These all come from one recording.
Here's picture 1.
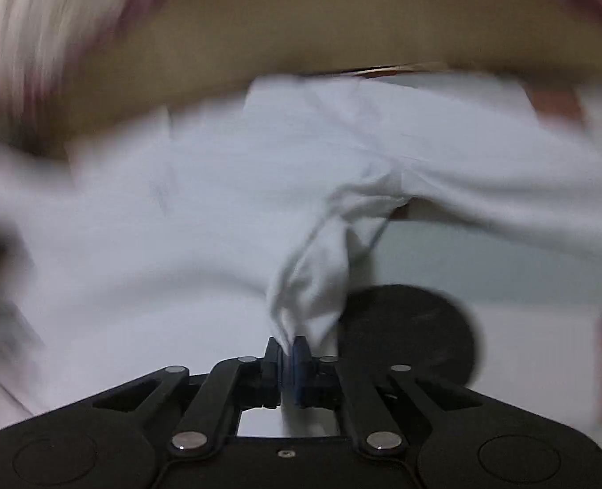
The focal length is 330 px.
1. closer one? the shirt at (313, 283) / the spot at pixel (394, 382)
the spot at pixel (394, 382)
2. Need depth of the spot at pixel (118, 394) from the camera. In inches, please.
2.7 inches
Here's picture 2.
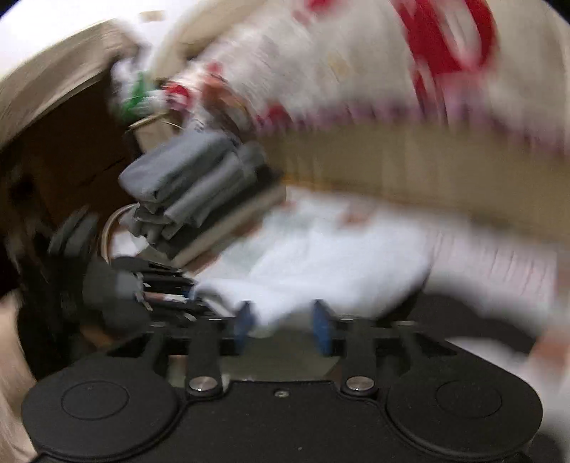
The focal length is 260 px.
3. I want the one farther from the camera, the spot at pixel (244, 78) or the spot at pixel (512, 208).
the spot at pixel (244, 78)
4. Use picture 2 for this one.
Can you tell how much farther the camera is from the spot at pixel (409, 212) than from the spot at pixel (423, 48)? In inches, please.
5.6 inches
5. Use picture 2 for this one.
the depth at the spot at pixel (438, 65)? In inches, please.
11.4 inches
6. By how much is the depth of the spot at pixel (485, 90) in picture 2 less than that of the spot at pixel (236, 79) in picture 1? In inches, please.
7.4 inches
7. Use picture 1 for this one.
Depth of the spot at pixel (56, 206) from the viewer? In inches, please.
17.8 inches
